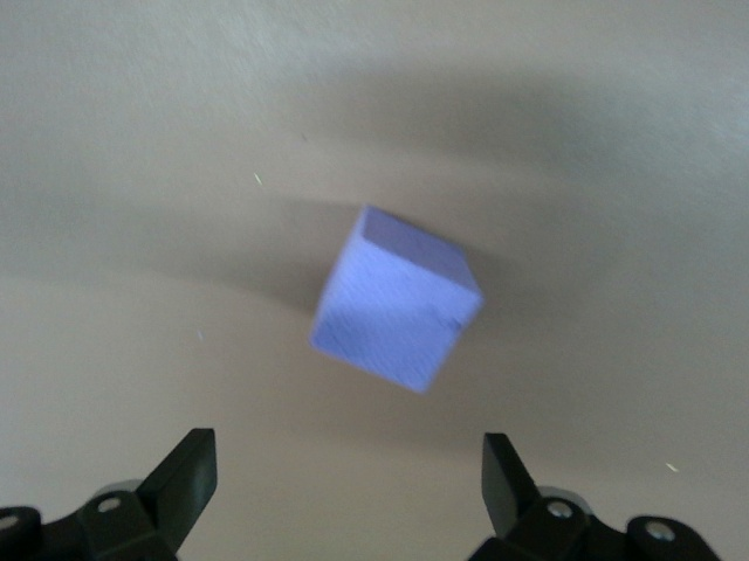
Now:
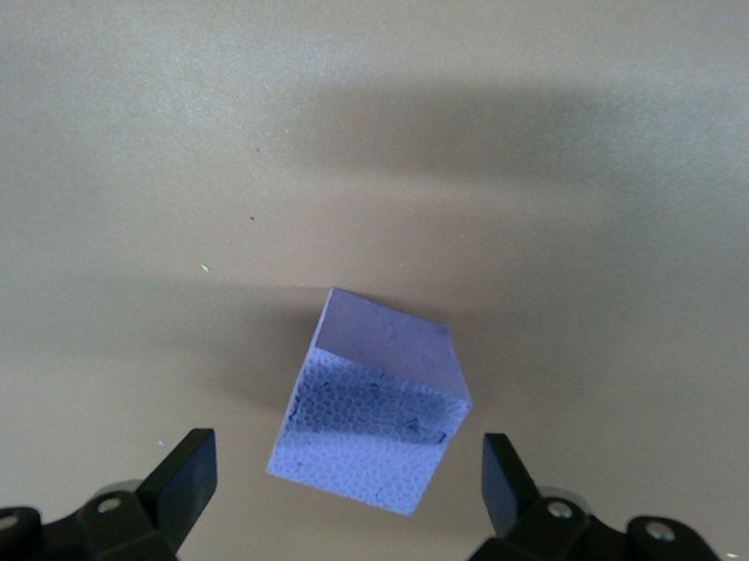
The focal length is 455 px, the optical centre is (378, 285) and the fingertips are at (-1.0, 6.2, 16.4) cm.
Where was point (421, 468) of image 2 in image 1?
[435, 349]
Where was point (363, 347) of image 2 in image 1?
[394, 245]
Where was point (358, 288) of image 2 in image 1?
[388, 207]
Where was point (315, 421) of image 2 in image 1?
[351, 299]
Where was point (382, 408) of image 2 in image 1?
[408, 294]
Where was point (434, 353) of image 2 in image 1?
[451, 262]
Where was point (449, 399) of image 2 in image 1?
[464, 292]
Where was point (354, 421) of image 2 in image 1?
[384, 302]
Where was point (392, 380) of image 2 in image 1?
[418, 271]
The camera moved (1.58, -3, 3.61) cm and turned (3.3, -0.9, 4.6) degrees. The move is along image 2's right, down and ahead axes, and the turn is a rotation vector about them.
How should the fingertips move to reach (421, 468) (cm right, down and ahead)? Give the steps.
In image 1: (435, 349)
Lens distortion: small
With the camera's turn undone = (435, 349) rotated by (-3.3, 0.9, -4.6) degrees = (449, 371)
Disparity in y = 371 - 468 = -97 px
Pixels from centre = 371 - 285 = 86 px
Depth = (focal length · move down - pixels from centre · move ahead) / disparity = (455 · (-3) - 86 · 3.61) / (-97) = (-1365 - 310.46) / (-97) = -1675.46 / (-97) = 17.3 cm
Right of the camera = (x - centre x) · depth / focal length = (421 - 378) · 17.3 / 455 = 1.6 cm
Down from the camera = (y - centre y) · depth / focal length = (468 - 285) · 17.3 / 455 = 7.0 cm
Offset = (right, down, depth) - fingertips = (1.6, 7.0, 17.3) - (-1.0, 6.2, 16.4) = (2.6, 0.8, 0.9) cm
Between the fingers? maybe
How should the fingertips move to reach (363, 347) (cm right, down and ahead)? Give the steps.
In image 1: (394, 245)
Lens distortion: small
With the camera's turn undone = (394, 245) rotated by (-3.3, 0.9, -4.6) degrees = (399, 270)
Disparity in y = 270 - 347 = -77 px
Pixels from centre = 270 - 285 = -15 px
Depth = (focal length · move down - pixels from centre · move ahead) / disparity = (455 · (-3) - (-15) · 3.61) / (-77) = (-1365 - (-54.15)) / (-77) = -1310.85 / (-77) = 17.0 cm
Right of the camera = (x - centre x) · depth / focal length = (363 - 378) · 17.0 / 455 = -0.6 cm
Down from the camera = (y - centre y) · depth / focal length = (347 - 285) · 17.0 / 455 = 2.3 cm
Offset = (right, down, depth) - fingertips = (-0.6, 2.3, 17.0) - (-1.0, 6.2, 16.4) = (0.4, -3.9, 0.6) cm
Between the fingers? no
